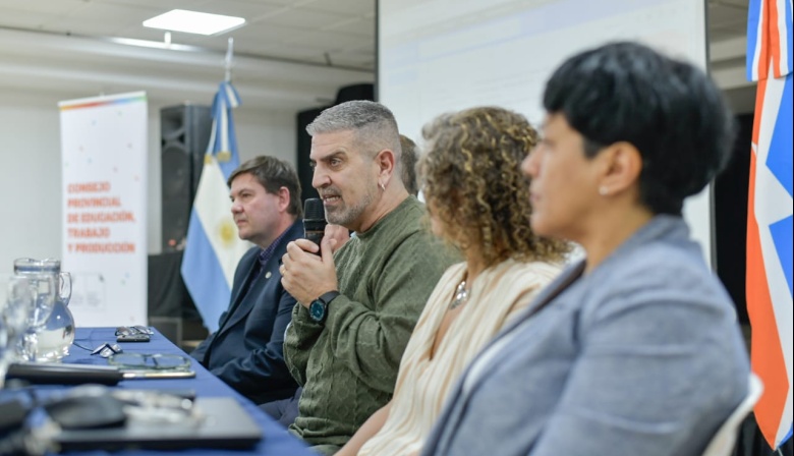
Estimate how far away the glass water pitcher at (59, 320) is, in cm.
177.4
